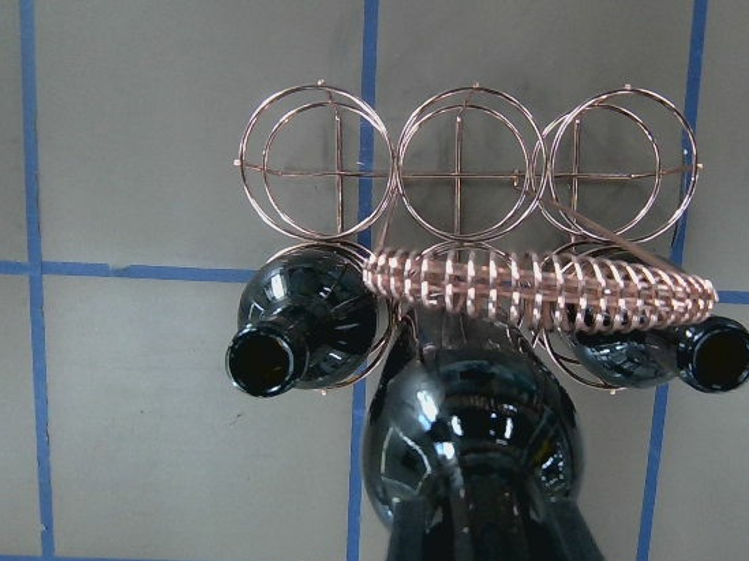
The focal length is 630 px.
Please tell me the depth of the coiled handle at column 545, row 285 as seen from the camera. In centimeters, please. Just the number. 15.5
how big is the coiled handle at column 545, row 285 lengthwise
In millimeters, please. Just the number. 93
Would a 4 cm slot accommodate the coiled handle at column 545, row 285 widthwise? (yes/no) yes
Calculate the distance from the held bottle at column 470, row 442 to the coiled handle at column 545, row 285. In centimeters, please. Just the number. 5.0
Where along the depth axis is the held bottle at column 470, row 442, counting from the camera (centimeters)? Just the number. 17.4
